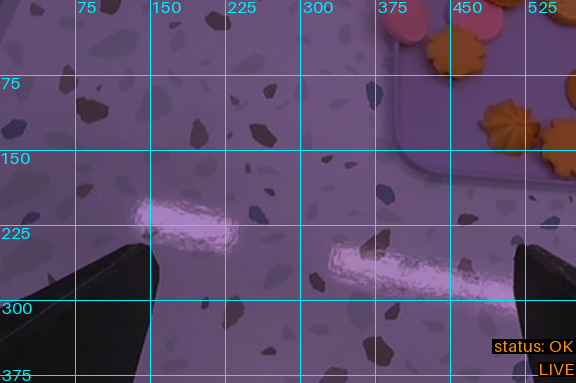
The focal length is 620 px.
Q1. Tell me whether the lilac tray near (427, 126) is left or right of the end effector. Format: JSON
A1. {"value": "right"}

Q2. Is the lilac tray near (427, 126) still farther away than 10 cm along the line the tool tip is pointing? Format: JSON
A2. {"value": true}

